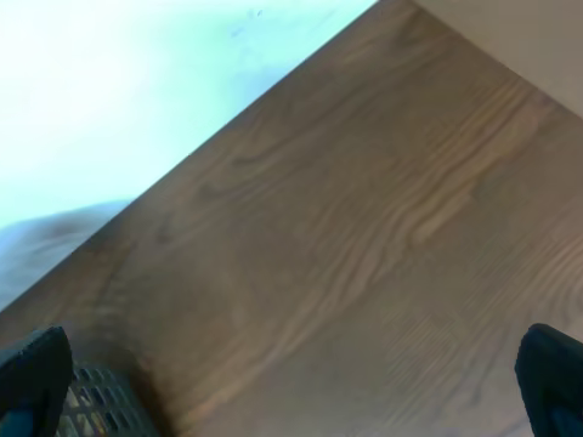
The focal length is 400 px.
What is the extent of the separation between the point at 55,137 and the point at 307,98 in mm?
363

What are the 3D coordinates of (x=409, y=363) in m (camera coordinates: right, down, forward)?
(0.144, 0.176, 0.474)

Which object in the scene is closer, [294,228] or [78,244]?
[294,228]

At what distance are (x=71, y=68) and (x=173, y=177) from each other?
0.24m

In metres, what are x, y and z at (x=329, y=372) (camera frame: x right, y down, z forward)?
(0.049, 0.194, 0.497)

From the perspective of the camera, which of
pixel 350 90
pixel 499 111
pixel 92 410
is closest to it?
pixel 92 410

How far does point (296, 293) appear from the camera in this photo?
0.54m

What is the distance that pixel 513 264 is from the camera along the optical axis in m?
0.48

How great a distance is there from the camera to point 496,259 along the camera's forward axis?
19.03 inches

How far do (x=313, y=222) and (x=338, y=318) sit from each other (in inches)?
5.44

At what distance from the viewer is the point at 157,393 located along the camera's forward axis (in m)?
0.55

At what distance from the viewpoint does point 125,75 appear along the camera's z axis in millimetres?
494

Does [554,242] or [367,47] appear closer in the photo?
[554,242]

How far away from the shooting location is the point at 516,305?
46.1 centimetres

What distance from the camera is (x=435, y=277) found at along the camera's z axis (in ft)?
1.63

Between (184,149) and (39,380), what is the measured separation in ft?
1.96

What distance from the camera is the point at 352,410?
1.560 feet

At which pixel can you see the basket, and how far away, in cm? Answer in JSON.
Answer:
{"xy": [98, 408], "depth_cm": 46.8}
